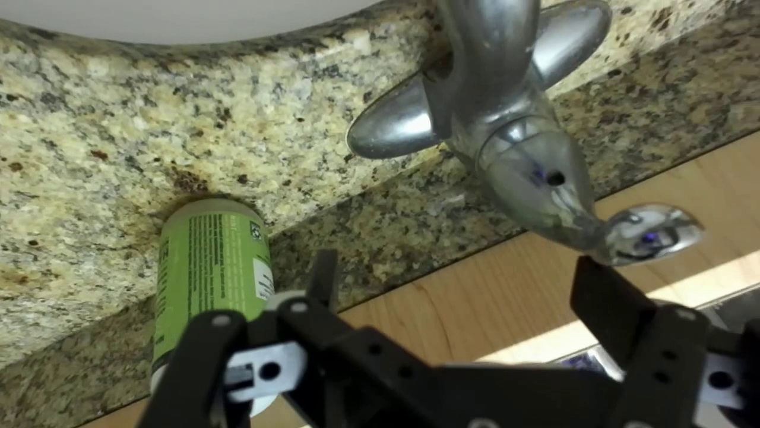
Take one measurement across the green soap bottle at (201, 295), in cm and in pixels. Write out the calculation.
Real size: about 6.0 cm
Edge pixels: (156, 293), (268, 298)
Size in pixels = sqrt((268 - 156)^2 + (298 - 293)^2) = 112 px
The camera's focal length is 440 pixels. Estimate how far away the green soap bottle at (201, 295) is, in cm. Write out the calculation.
Distance from the camera = focal length * real size / size in pixels = 440 * 6.0 / 112 = 23.6 cm
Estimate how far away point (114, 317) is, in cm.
34.2
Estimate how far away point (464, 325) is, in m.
0.23
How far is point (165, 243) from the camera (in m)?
0.26
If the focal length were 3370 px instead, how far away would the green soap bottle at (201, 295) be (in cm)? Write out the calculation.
Distance from the camera = focal length * real size / size in pixels = 3370 * 6.0 / 112 = 180.5 cm
